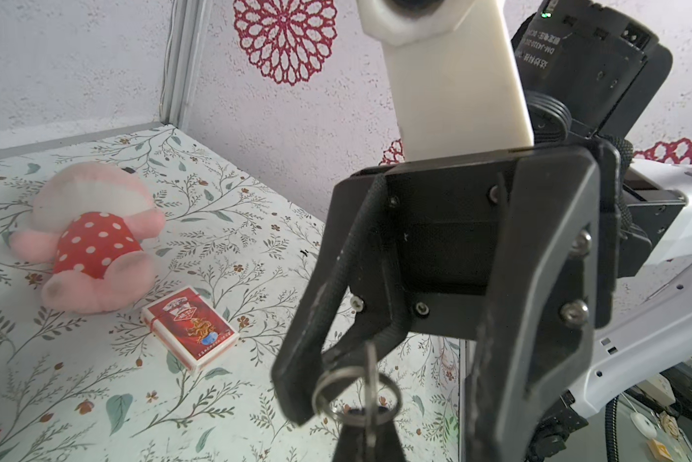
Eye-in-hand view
> I'm curious how long the red card box is.
I'd guess 9.2cm.
> What depth would a depth sensor at the camera report for the red card box?
I'd estimate 36.6cm.
> What depth does the camera see the pink plush toy at?
Depth: 36.6cm.
